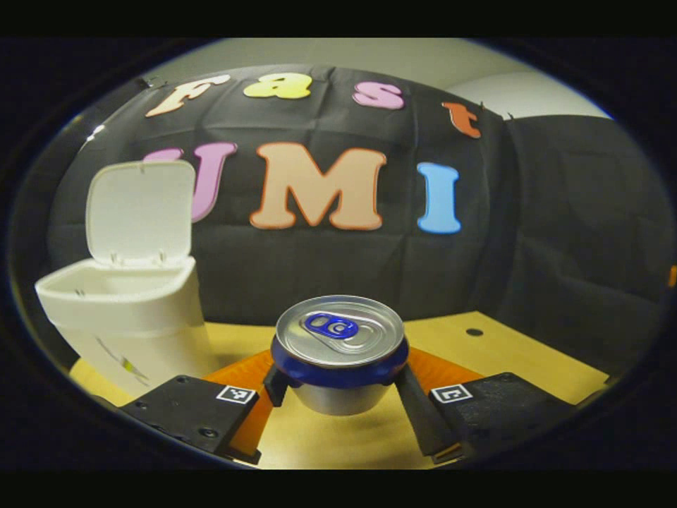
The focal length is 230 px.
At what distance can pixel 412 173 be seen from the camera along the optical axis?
0.566 m

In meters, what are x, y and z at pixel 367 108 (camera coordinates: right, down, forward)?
(0.081, -0.488, 0.519)

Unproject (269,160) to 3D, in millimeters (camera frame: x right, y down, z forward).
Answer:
(-173, -265, 491)

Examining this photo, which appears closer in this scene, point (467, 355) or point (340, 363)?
point (340, 363)

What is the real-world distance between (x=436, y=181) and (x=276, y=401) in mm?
658

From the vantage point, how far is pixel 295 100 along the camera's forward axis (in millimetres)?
479

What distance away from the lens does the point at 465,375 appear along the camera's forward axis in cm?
8.2

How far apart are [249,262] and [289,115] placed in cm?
46.3

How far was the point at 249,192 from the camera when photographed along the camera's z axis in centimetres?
50.3

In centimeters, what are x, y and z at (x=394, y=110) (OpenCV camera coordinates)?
(16.7, -49.7, 52.7)

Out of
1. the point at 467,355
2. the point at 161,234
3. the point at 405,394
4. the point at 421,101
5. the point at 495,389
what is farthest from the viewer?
the point at 421,101

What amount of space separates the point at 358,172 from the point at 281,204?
0.719 feet

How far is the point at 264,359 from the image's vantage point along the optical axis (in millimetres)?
112

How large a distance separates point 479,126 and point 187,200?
90.7 centimetres

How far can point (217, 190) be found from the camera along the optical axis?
483 mm

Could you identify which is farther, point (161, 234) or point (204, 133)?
point (204, 133)

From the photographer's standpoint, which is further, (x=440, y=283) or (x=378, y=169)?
(x=440, y=283)

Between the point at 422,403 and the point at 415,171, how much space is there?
628mm

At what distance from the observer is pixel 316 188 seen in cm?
53.1

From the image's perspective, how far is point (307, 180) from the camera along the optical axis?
522 mm

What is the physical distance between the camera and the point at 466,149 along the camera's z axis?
1.854 ft

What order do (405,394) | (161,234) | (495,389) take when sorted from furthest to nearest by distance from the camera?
(161,234)
(405,394)
(495,389)

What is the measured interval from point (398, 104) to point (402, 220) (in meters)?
0.428
